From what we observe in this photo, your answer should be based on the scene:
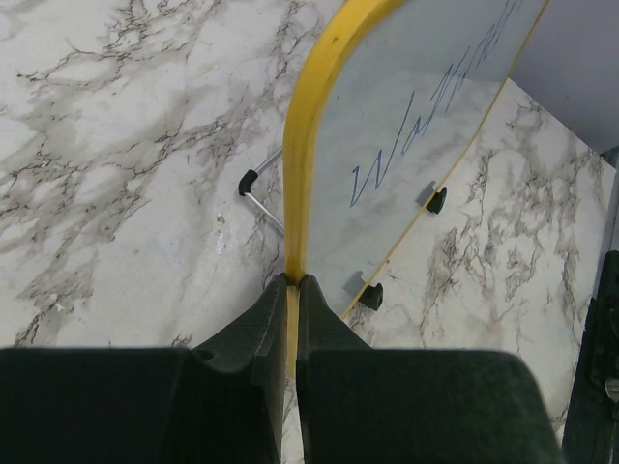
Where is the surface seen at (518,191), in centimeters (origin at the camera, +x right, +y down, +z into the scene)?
(27.0, -5.9, 49.2)

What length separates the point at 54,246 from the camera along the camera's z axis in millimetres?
286

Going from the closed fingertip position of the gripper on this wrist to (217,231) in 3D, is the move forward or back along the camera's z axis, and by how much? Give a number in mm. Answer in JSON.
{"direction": "forward", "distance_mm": 186}

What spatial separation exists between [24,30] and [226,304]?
0.300 metres

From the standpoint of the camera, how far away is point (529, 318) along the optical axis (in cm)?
43.1

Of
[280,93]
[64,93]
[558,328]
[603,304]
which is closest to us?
[64,93]

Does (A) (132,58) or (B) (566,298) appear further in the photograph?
(B) (566,298)

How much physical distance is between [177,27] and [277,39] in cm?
10.8

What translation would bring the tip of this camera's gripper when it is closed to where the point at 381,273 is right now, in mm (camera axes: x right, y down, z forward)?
(76, 18, 231)

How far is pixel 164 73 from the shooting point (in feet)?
1.198

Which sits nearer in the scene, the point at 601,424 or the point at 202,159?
the point at 202,159

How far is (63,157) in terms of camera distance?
30.9 cm

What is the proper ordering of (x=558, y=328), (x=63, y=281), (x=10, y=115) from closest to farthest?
(x=63, y=281) → (x=10, y=115) → (x=558, y=328)

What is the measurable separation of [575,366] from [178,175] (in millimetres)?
481

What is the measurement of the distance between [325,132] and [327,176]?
19mm

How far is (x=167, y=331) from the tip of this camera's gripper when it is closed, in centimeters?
19.0

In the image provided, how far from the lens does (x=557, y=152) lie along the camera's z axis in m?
0.550

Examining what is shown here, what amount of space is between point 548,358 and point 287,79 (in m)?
0.427

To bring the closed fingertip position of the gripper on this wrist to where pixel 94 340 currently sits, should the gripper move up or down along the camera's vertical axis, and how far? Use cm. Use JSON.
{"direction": "down", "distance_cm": 5.8}

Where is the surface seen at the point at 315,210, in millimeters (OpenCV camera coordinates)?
(1, -8, 121)

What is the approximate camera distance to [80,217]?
0.299m

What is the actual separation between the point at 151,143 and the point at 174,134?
0.023 m

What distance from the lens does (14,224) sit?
0.282m

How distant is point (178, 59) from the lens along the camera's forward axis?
37.6 centimetres

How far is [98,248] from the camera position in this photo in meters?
0.297

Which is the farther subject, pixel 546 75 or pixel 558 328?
pixel 546 75

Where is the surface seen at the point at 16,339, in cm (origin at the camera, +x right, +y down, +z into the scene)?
(-20.6, 7.2, 26.1)
